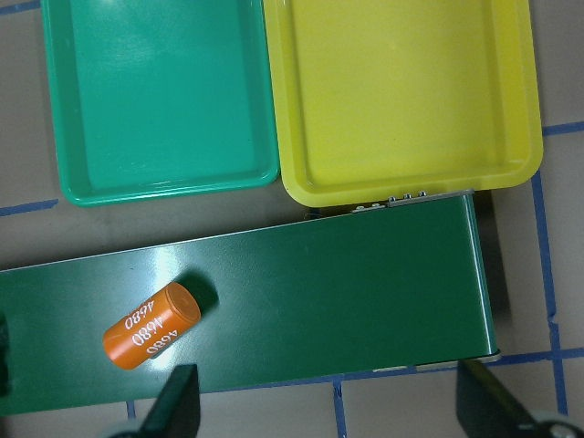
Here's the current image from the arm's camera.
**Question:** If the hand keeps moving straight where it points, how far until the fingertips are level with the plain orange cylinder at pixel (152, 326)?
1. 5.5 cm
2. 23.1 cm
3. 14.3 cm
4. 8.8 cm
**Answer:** 2.

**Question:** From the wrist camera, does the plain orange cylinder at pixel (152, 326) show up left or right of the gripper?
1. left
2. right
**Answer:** 1.

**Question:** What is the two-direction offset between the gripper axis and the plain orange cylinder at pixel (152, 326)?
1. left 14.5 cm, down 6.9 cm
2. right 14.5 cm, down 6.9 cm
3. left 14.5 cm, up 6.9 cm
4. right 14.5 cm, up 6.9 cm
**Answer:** 1.

